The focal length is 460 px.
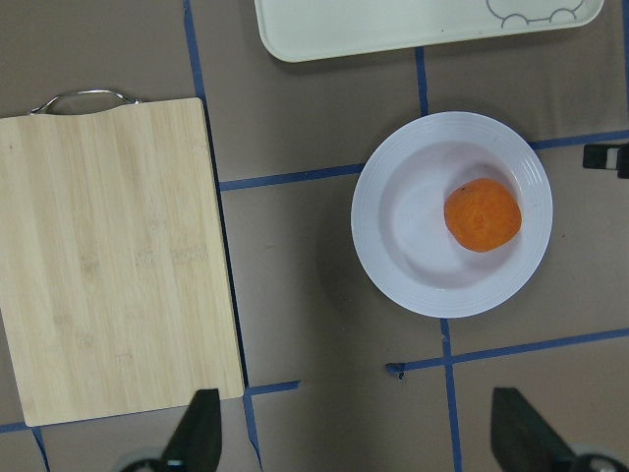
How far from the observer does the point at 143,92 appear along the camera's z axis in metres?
0.483

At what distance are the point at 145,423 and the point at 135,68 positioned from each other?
394 millimetres

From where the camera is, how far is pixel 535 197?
50.0cm

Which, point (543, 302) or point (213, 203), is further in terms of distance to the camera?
point (543, 302)

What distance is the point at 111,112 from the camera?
474 millimetres

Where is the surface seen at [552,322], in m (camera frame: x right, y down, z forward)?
(0.284, 0.102, 0.549)

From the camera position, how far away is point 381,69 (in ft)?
1.639

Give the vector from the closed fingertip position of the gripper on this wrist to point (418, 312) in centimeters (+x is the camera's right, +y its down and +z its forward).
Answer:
(9.9, 2.4, 34.1)

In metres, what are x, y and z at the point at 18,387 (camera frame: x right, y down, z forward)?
(-0.329, 0.165, 0.500)

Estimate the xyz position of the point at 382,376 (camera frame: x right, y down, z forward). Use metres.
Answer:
(0.078, 0.164, 0.540)

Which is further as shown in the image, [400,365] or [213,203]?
[400,365]

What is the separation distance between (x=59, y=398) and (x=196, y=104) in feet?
1.171

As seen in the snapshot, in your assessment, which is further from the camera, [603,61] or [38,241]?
[603,61]

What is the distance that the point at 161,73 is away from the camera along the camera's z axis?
482mm

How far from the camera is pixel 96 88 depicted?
479mm

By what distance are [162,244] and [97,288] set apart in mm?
84

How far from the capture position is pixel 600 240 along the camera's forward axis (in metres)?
0.542

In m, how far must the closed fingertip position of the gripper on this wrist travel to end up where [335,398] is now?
0.401

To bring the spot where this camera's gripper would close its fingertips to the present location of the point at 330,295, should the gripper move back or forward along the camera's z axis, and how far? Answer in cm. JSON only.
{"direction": "forward", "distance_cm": 36.3}

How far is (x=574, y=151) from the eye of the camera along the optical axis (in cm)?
52.8

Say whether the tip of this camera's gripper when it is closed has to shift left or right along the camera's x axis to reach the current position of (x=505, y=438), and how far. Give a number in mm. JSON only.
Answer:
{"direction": "right", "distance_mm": 44}

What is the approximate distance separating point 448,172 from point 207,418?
1.432 feet

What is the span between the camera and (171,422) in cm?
52.6

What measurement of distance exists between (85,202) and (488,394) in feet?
1.677

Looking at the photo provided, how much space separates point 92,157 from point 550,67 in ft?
1.678
